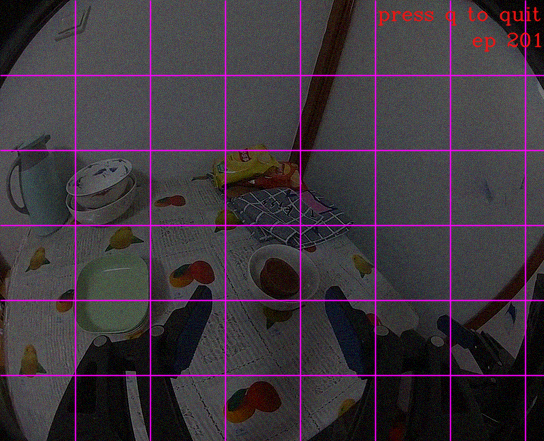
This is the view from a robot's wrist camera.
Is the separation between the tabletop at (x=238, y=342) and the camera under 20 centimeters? no
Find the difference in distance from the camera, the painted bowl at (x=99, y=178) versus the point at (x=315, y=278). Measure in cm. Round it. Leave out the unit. 5
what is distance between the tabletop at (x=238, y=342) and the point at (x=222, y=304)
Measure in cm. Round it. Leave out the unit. 7
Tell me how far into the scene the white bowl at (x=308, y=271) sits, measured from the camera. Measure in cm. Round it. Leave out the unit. 36
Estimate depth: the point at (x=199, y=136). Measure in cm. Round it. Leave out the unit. 54
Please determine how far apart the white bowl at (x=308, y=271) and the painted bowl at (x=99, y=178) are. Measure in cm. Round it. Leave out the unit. 56
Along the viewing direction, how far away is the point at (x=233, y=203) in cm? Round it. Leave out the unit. 50
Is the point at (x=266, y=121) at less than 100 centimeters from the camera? yes
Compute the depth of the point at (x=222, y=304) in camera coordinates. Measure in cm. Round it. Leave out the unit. 33
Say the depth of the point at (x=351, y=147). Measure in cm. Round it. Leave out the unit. 59
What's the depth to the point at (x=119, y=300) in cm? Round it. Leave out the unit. 26
